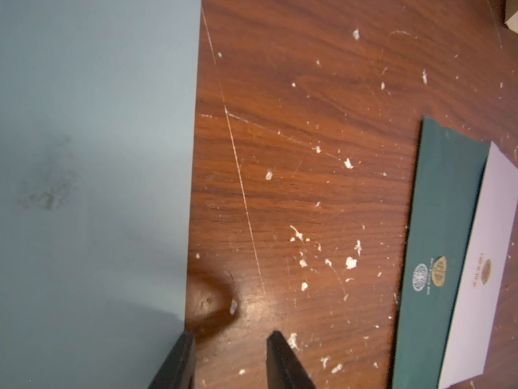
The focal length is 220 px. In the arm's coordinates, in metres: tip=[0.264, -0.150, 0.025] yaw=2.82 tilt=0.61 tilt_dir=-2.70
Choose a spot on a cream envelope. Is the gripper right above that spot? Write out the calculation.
Cream envelope: at (484, 266)
Spot straight below the gripper: (224, 330)
Gap right in the image: about 0.283 m
Gap up in the image: about -0.007 m (measured in the arm's xy plane; from this camera angle, the point appears above the landing spot)
Image right, in the arm's axes = (cos(yaw), sin(yaw)) = (cos(2.82), sin(2.82)) = (-0.949, 0.316)
Image up, in the arm's axes = (-sin(yaw), cos(yaw)) = (-0.316, -0.949)
Move = gap right * image right + gap up * image up = 0.283 * (-0.949, 0.316) + (-0.007) * (-0.316, -0.949) = (-0.266, 0.096) m
Target = tip + move = (0.264, -0.150) + (-0.266, 0.096) = (-0.002, -0.054) m
Length of the move = sqrt((-0.266)^2 + 0.096^2) = 0.283 m
Lined up (within 0.02 m)? 0.283 >= 0.02, so no
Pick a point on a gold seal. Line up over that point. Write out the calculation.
Gold seal: at (438, 272)
Spot straight below the gripper: (224, 330)
Gap right in the image: about 0.196 m
Gap up in the image: about -0.002 m
Image right, in the arm's axes = (cos(yaw), sin(yaw)) = (cos(2.82), sin(2.82)) = (-0.949, 0.316)
Image up, in the arm's axes = (-sin(yaw), cos(yaw)) = (-0.316, -0.949)
Move = gap right * image right + gap up * image up = 0.196 * (-0.949, 0.316) + (-0.002) * (-0.316, -0.949) = (-0.185, 0.064) m
Target = tip + move = (0.264, -0.150) + (-0.185, 0.064) = (0.079, -0.086) m
Length of the move = sqrt((-0.185)^2 + 0.064^2) = 0.196 m
Lined up before the move (within 0.02 m)? 0.196 >= 0.02, so no
